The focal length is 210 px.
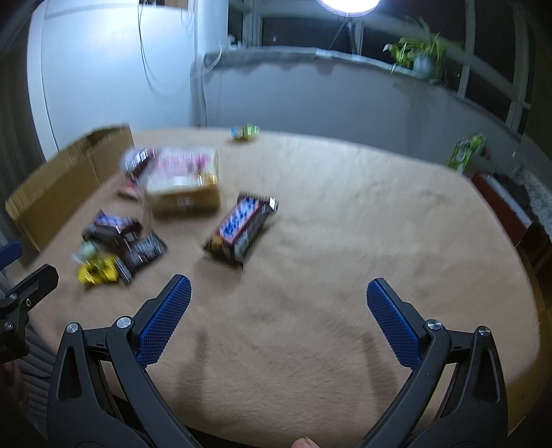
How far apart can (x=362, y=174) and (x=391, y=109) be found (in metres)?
0.570

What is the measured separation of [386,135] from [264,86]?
49.9cm

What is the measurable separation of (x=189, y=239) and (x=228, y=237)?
49 mm

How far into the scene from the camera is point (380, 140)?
0.719 m

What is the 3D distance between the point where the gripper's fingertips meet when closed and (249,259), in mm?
49

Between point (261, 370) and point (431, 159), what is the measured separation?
38.12 inches

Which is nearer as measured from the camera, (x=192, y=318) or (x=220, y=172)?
(x=192, y=318)

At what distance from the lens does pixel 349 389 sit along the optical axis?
9.5 cm

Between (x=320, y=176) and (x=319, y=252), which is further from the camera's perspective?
(x=320, y=176)

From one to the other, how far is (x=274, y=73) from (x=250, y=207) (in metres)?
0.685

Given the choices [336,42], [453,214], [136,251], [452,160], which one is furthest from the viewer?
[452,160]

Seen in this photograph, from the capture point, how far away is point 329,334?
0.411 ft

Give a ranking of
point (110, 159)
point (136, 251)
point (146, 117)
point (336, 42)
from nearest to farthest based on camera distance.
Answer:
1. point (136, 251)
2. point (110, 159)
3. point (146, 117)
4. point (336, 42)

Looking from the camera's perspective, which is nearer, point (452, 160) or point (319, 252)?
point (319, 252)

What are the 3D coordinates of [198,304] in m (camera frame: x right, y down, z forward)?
(-0.056, 0.062, 0.138)

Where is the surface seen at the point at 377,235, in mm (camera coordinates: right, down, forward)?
(102, 17, 199)

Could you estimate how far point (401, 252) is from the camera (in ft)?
0.595

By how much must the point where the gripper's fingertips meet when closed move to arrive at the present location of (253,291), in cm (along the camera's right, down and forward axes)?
(-1.8, 1.7, 2.1)

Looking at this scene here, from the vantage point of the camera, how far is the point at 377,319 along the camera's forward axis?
90 millimetres

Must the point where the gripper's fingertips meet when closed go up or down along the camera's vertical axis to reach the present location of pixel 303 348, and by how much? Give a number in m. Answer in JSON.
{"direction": "down", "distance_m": 0.047}

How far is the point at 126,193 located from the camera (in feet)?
0.745

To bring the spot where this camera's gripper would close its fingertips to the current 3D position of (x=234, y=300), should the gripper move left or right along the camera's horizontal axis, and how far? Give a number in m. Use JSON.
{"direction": "left", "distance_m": 0.031}

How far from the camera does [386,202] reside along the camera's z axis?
0.241 m

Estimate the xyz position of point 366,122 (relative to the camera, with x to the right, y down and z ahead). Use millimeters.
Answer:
(337, -361, 687)

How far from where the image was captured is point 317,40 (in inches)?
41.51

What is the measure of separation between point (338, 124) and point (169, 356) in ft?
2.671

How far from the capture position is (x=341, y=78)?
1.987 ft
